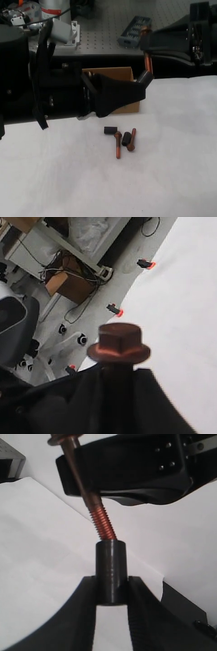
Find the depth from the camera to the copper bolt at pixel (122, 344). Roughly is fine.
105 mm
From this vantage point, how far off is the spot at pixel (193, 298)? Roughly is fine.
619 mm
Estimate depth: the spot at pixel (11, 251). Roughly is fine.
2605 mm
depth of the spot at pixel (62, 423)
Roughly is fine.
87 mm
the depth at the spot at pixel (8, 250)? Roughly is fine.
2676 mm
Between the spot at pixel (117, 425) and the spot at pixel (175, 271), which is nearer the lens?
the spot at pixel (117, 425)
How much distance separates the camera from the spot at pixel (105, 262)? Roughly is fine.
2778 mm
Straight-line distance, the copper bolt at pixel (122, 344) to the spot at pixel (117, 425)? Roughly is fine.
26 mm
